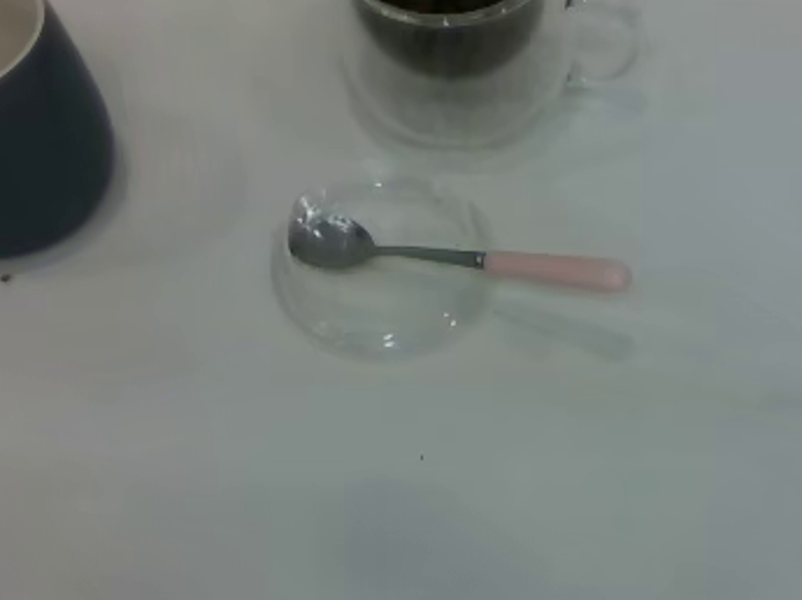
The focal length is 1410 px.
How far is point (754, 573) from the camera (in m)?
0.500
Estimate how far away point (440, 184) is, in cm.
58.3
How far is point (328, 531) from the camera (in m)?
0.507
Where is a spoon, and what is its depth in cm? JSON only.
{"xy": [326, 240], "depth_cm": 56.3}
